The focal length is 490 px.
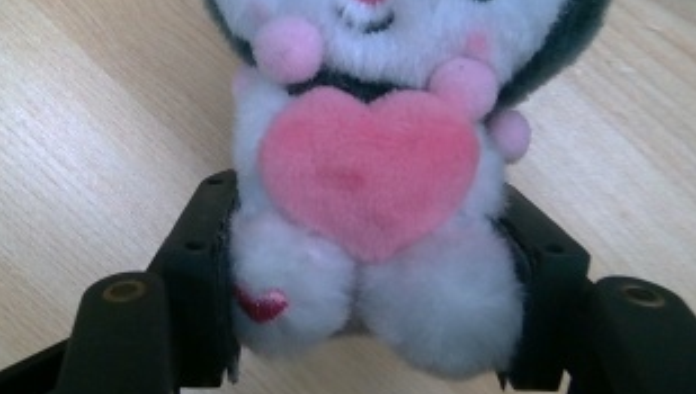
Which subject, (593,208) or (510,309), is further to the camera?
(593,208)

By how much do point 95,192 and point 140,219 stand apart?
1.5 cm

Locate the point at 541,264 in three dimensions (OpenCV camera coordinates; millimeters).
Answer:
(29, 10, 75)

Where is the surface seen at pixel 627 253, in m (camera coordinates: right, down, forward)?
(0.084, 0.017, 0.155)

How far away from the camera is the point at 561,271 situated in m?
0.076

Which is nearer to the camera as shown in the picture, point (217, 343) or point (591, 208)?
point (217, 343)

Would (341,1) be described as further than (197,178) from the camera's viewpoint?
No

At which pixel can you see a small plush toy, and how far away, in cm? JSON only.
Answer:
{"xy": [366, 113], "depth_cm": 7.0}

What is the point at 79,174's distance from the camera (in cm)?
13.6

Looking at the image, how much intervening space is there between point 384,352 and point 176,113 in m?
0.094

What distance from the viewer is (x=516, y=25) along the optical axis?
0.070 metres

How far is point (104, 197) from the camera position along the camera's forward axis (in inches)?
5.40

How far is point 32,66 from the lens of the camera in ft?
0.439

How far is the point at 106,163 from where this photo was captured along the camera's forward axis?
0.137 m

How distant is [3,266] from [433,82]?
0.441 ft

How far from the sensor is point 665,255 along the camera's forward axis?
0.512 feet

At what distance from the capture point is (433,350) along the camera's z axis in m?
0.073

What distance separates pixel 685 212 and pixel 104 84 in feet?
0.585
